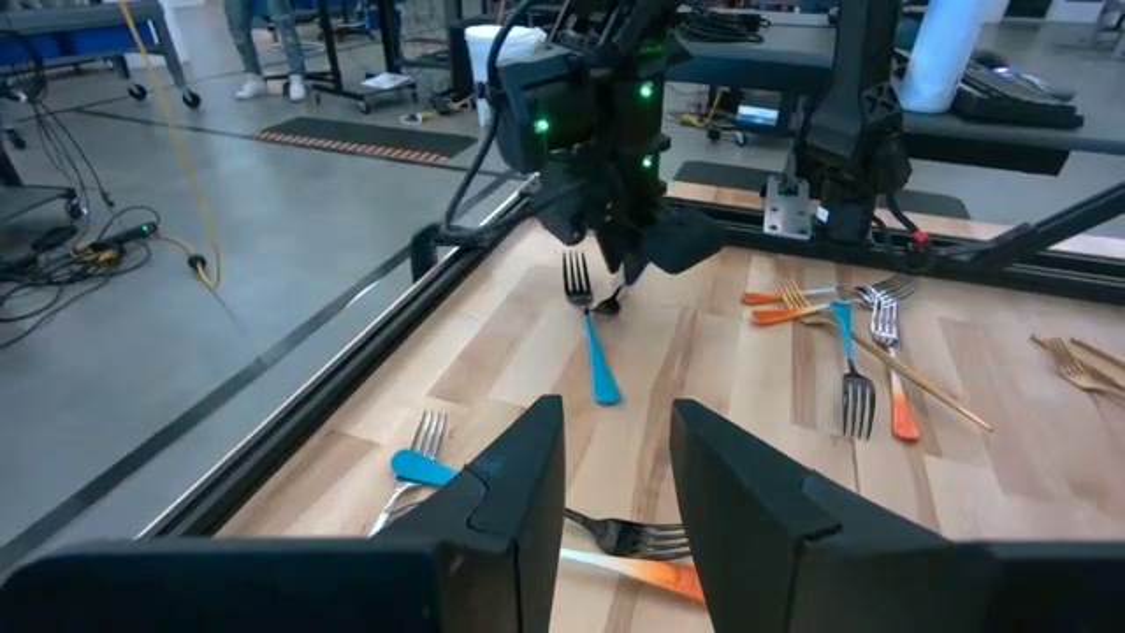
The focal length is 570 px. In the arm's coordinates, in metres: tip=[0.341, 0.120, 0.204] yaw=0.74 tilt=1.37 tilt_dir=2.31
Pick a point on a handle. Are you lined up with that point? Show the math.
Handle: at (603, 385)
Where the gripper would land if it went straight down: below the image
Gap right in the image ≈ 0.018 m
Gap up in the image ≈ 0.265 m
Image right, in the arm's axes = (cos(yaw), sin(yaw)) = (cos(0.74), sin(0.74)) = (0.738, 0.674)
Image up, in the arm's axes = (-sin(yaw), cos(yaw)) = (-0.674, 0.738)
Move = gap right * image right + gap up * image up = 0.018 * (0.738, 0.674) + 0.265 * (-0.674, 0.738) = (-0.165, 0.208) m
Target = tip + move = (0.341, 0.120) + (-0.165, 0.208) = (0.176, 0.328) m
Distance to move = sqrt((-0.165)^2 + 0.208^2) = 0.265 m
Lined up (within 0.02 m)? 0.265 >= 0.02, so no
